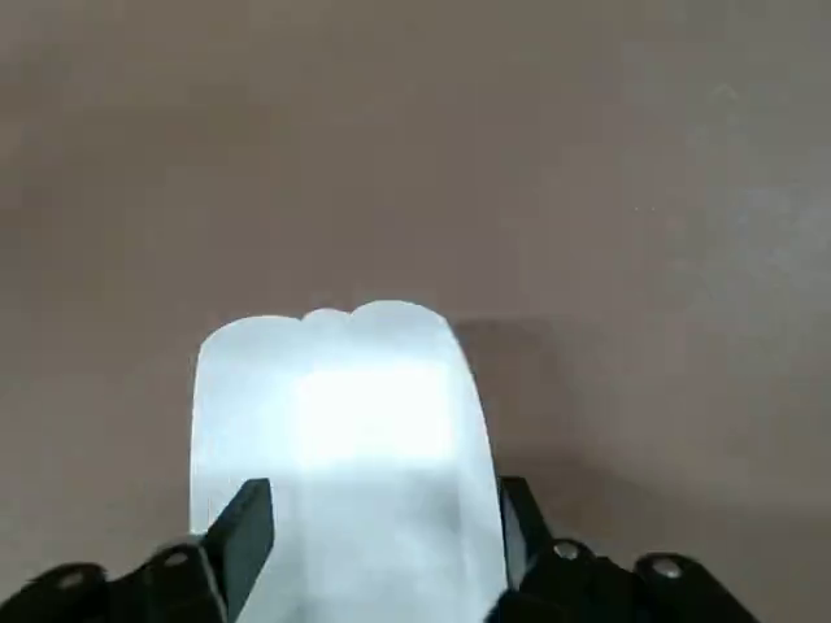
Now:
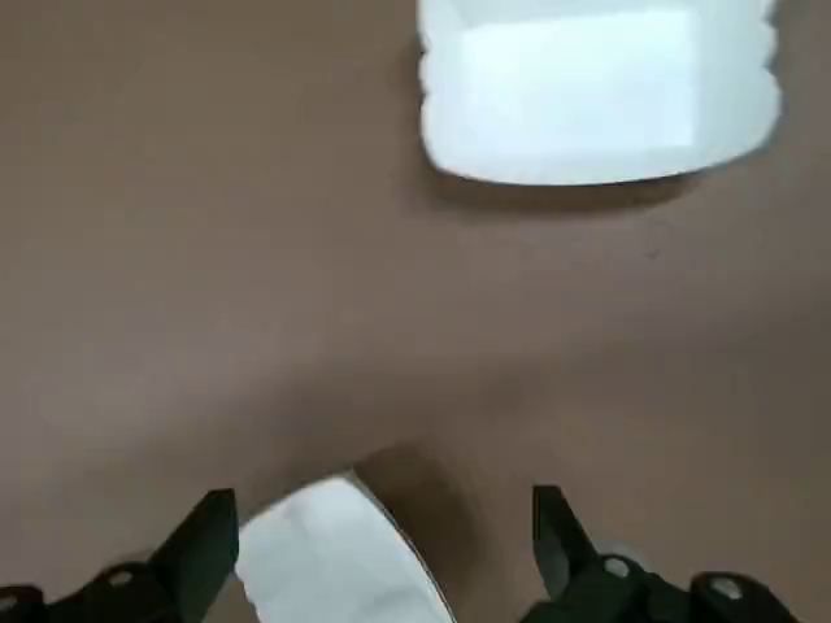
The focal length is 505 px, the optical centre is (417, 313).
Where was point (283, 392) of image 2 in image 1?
[338, 169]
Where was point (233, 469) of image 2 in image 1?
[253, 258]
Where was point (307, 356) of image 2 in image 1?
[378, 127]
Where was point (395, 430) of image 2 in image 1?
[467, 233]
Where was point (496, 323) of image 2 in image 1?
[646, 103]
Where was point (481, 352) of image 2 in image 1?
[614, 140]
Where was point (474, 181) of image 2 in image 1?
out of view
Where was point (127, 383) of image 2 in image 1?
[172, 144]
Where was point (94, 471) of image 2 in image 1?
[108, 240]
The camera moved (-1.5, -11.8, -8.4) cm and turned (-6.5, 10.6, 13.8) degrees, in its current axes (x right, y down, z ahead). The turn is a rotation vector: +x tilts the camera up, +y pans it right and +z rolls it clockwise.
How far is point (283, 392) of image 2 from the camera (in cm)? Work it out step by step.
Match in image 1: (338, 169)
Lens distortion: small
With the camera's turn undone = (338, 169) rotated by (6.5, -10.6, -13.8) degrees = (191, 133)
Shift in y = 133 - 392 = -259 px
Pixels from centre = 133 - 313 = -180 px
Depth = (focal length · move down - pixels from centre · move ahead) / shift = (505 · (-11.8) - (-180) · (-8.4)) / (-259) = (-5959 - 1512) / (-259) = -7471 / (-259) = 28.8 cm
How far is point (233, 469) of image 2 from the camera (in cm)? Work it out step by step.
Match in image 1: (253, 258)
Lens distortion: small
With the camera's turn undone = (253, 258) rotated by (6.5, -10.6, -13.8) degrees = (122, 249)
Shift in y = 249 - 469 = -220 px
Pixels from centre = 249 - 313 = -64 px
Depth = (focal length · move down - pixels from centre · move ahead) / shift = (505 · (-11.8) - (-64) · (-8.4)) / (-220) = (-5959 - 537.6) / (-220) = -6496.6 / (-220) = 29.5 cm
